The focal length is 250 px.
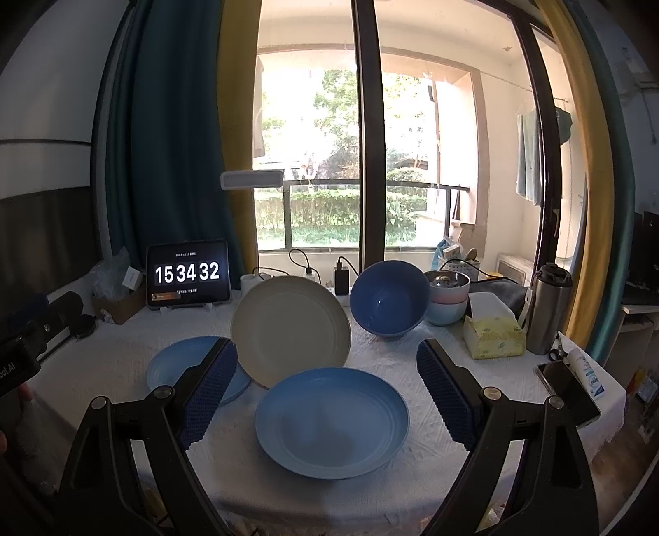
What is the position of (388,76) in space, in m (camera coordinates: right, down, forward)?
(0.580, -1.783, 1.805)

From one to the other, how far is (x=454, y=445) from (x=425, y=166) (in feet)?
7.676

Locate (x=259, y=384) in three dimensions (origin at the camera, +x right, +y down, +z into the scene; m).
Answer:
(-0.106, 0.183, 0.365)

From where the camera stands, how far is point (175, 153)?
57.1 centimetres

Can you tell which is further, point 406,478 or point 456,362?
point 456,362

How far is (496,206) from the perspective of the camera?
6.532ft

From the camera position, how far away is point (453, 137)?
1993mm

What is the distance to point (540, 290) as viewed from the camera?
0.342m

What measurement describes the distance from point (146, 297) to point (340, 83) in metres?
1.975

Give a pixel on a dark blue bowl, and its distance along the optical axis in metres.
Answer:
(389,299), 0.555 metres

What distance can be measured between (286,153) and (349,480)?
2.076 metres

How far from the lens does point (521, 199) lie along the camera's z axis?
194.5cm

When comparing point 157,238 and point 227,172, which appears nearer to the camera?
point 227,172

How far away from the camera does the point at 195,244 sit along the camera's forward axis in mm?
638

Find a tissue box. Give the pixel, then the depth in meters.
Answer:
[492, 330], 0.382 meters

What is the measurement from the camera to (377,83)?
62.2 cm

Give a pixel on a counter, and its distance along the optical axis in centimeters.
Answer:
[124,371], 33.3 centimeters

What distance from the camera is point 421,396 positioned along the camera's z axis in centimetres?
32.6

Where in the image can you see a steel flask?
(550, 316)

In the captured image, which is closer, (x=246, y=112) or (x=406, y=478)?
(x=406, y=478)

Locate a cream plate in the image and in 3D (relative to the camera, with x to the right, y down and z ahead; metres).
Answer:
(290, 330), at (-0.057, 0.099, 0.404)

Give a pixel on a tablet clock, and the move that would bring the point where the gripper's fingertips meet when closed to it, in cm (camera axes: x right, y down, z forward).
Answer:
(188, 274), offset (-37.4, -2.2, 48.6)

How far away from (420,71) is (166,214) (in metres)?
2.446
